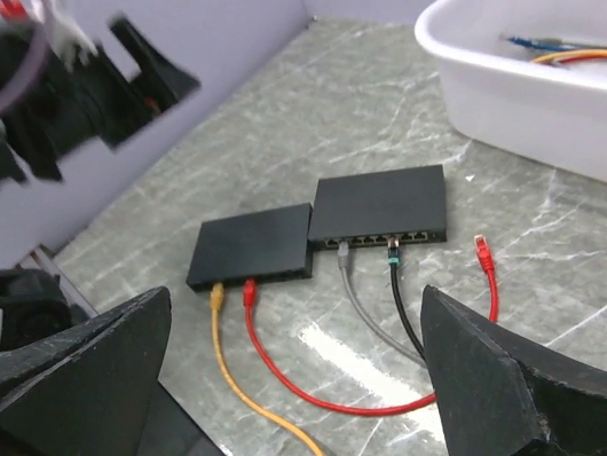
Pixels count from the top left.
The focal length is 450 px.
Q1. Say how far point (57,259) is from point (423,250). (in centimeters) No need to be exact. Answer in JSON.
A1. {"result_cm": 58}

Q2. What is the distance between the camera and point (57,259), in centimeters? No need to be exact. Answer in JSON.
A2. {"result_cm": 73}

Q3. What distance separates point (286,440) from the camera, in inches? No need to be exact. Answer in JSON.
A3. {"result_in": 17}

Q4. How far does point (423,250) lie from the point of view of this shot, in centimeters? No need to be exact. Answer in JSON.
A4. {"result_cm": 50}

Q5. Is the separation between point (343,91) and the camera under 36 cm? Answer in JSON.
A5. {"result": false}

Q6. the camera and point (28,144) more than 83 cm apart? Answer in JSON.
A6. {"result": false}

